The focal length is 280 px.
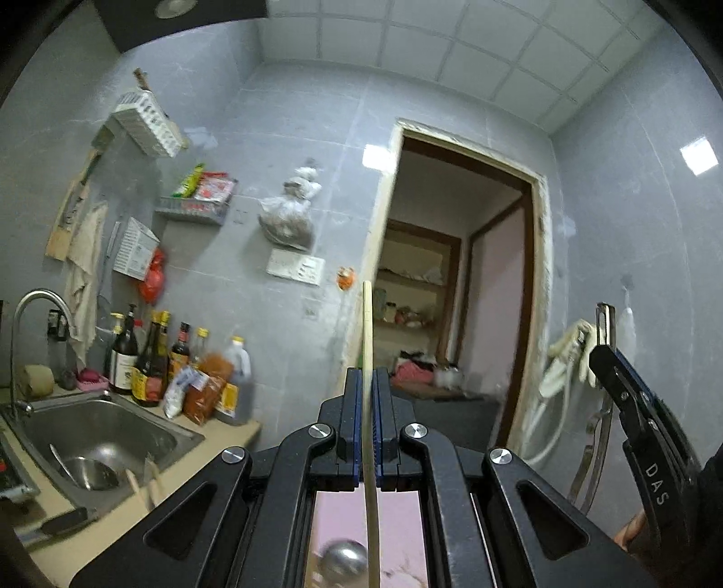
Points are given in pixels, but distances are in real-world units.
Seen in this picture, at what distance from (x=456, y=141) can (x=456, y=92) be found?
1.264ft

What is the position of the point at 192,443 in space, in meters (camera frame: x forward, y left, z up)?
(0.486, 0.389, -0.314)

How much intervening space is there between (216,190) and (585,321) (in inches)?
53.18

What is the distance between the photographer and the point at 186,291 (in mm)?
800

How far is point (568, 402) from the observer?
79.3 cm

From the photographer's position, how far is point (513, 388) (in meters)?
0.992

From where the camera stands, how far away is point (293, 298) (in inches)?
33.01

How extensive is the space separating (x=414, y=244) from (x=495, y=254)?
0.801 meters

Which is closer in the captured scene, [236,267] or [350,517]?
[350,517]

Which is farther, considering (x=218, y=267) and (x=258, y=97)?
(x=258, y=97)

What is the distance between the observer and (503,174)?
1.089 meters

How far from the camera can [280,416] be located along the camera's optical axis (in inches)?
31.06

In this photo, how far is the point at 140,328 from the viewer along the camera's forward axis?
2.223 ft

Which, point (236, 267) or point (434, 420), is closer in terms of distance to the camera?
point (236, 267)

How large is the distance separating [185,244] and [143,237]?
19.7 cm

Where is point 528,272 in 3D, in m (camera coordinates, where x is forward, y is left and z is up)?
(1.064, -0.728, 0.146)

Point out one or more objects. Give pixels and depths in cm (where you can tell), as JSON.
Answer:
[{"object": "open doorway", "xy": [452, 294], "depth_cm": 218.7}, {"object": "tap", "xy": [42, 291]}, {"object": "steel sink", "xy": [136, 421]}, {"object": "bowl", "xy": [91, 471]}, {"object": "thin pale wooden stick", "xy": [367, 326]}]

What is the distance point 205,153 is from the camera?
2.848 feet
